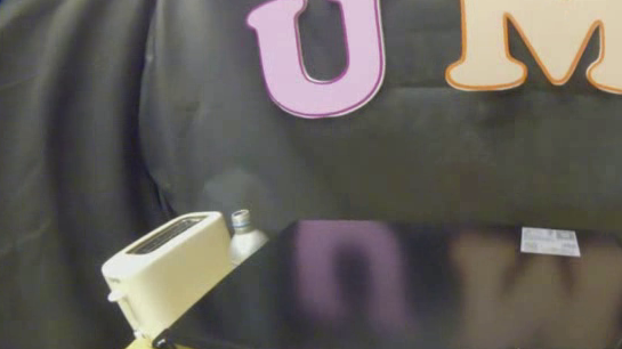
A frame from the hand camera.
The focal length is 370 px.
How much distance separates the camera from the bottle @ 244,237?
In this image, the depth of the bottle @ 244,237 is roughly 488 millimeters.
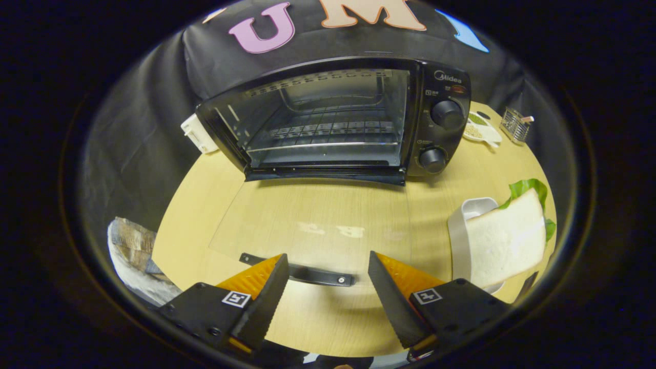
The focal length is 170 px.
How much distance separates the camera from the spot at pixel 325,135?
In this image, the depth of the spot at pixel 325,135 is roughly 289 millimeters.
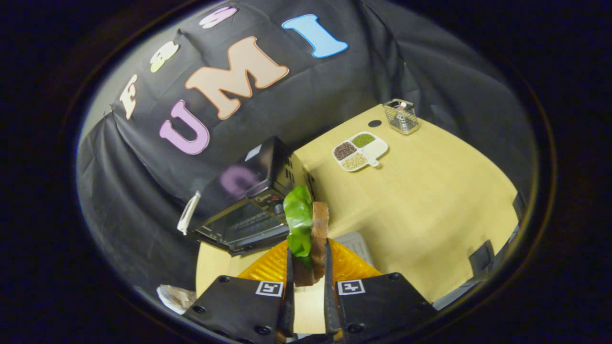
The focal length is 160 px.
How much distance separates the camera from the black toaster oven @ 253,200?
In this image, the depth of the black toaster oven @ 253,200 is roughly 247 millimeters.
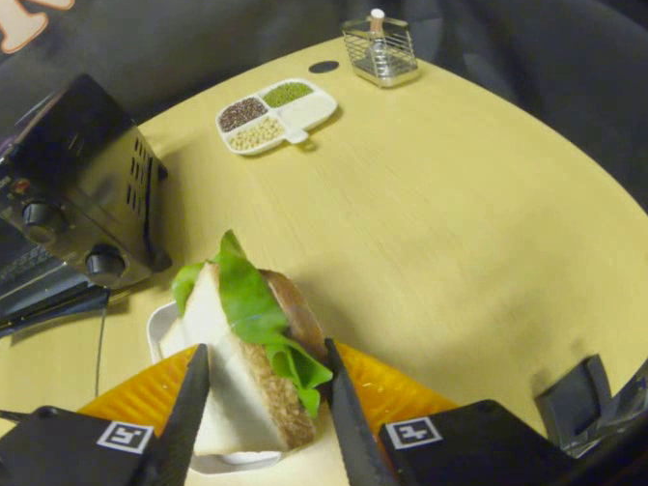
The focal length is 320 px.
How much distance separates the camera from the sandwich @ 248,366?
In this image, the depth of the sandwich @ 248,366 is roughly 121 millimeters.
